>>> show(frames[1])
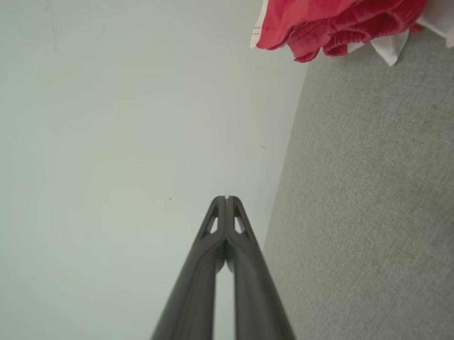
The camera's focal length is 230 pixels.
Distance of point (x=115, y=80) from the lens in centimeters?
Somewhere near 39.6 cm.
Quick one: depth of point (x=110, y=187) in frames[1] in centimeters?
43.1 cm.
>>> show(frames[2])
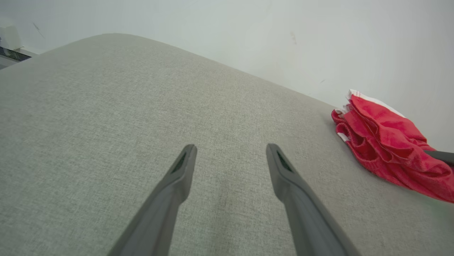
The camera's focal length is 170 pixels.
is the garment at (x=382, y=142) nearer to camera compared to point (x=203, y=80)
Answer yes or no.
yes
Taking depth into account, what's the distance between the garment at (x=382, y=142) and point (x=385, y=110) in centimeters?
That's roughly 8.1 cm.
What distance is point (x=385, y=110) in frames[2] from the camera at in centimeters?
Close to 25.1 cm.
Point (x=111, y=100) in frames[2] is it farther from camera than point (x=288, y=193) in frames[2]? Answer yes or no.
yes
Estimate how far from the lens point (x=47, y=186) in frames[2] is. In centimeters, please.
Roughly 12.1 cm from the viewpoint.
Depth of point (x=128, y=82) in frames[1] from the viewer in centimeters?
Approximately 39.4 cm.
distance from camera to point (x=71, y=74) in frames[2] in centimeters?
I'd estimate 22.2 cm.
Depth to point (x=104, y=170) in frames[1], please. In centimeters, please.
Maybe 42.3 cm.
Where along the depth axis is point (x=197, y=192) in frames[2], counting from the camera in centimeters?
14.9 cm or so.
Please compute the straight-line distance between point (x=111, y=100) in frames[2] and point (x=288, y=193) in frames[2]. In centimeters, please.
Straight line: 20.9 cm.
